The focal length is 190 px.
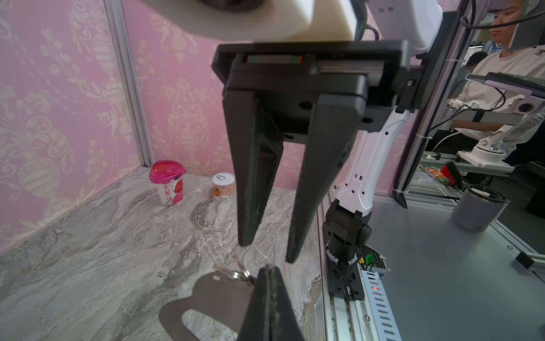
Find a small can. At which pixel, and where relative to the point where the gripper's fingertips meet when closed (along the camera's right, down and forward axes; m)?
(224, 187), offset (-0.143, 0.010, 0.511)

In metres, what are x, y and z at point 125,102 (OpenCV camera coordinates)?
(-0.538, -0.225, 0.709)

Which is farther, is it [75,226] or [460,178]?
[460,178]

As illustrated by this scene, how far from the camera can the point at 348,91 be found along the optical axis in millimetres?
82

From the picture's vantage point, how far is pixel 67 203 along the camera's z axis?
56.5cm

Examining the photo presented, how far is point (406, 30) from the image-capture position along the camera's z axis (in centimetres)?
23.0

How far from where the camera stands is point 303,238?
0.314ft

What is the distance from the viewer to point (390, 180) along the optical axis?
0.70m

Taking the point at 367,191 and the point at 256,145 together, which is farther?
the point at 367,191

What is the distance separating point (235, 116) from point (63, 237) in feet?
2.11

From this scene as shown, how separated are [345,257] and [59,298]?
22.30 inches

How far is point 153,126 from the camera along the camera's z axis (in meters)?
0.78

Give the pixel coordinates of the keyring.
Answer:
(237, 276)

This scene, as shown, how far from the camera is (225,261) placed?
441 mm

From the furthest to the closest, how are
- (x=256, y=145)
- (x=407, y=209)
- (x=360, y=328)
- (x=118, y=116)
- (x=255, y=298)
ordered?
1. (x=118, y=116)
2. (x=407, y=209)
3. (x=360, y=328)
4. (x=256, y=145)
5. (x=255, y=298)

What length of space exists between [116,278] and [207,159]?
479 millimetres

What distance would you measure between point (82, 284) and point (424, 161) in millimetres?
1319

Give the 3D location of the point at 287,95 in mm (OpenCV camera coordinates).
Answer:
(9, -33, 95)

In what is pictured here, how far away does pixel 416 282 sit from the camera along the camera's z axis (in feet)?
1.40
